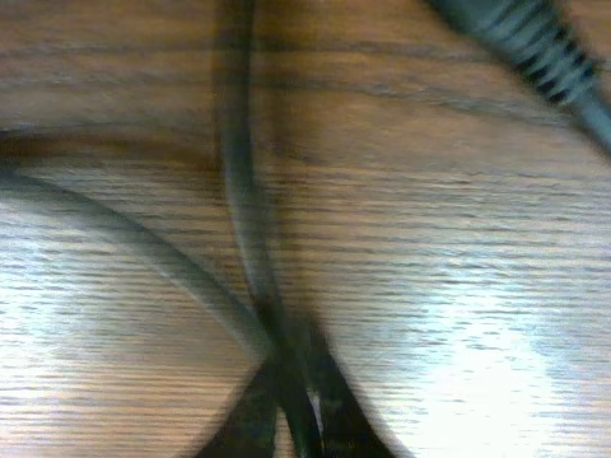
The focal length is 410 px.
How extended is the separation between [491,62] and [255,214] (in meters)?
0.049

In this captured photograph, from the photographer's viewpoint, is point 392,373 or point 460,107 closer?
point 460,107

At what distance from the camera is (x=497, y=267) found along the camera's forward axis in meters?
0.085

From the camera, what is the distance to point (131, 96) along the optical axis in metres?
0.071

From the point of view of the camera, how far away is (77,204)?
7.9cm

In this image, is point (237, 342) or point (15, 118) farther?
point (237, 342)

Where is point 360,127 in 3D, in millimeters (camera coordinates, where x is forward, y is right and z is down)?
(73, 10, -18)

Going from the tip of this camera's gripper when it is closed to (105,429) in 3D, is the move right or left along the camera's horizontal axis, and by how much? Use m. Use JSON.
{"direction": "left", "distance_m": 0.050}

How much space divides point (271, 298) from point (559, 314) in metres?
0.064

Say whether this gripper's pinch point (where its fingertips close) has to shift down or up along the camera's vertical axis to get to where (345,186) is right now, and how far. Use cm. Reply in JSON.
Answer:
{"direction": "up", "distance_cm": 4.2}

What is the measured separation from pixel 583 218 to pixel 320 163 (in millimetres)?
54

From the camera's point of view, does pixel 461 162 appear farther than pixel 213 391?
No

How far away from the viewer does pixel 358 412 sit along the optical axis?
0.067m

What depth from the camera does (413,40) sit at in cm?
6.8

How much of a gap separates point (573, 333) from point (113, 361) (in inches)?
4.14

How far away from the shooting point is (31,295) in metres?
0.087

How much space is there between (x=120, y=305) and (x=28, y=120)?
0.131 feet

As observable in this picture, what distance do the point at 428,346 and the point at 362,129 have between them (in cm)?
5.2

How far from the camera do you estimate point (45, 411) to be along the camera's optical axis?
0.330 feet

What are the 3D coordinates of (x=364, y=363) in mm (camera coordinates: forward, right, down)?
(96, 14, 31)

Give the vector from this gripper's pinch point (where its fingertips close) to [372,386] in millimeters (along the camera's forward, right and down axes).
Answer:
(3, 16, 4)

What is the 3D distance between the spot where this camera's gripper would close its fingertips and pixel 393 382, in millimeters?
22

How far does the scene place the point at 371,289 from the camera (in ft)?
0.286

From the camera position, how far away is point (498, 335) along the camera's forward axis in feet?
0.304

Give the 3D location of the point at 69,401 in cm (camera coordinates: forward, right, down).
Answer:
(9.9, -5.7, 4.2)
